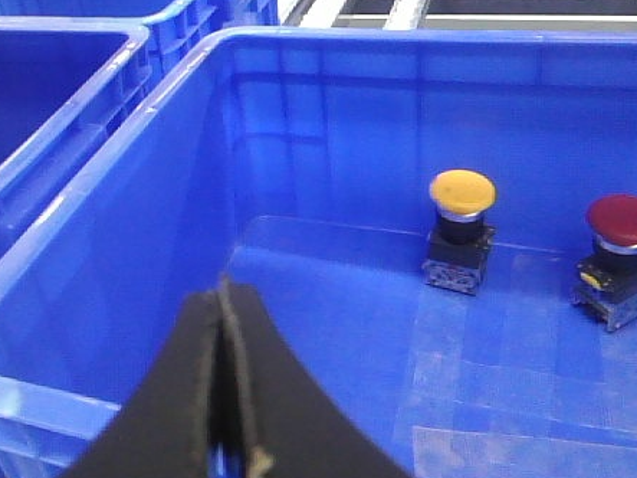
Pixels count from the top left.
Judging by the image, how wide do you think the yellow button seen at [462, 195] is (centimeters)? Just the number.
3.7
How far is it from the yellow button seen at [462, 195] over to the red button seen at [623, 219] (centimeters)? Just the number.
8.2
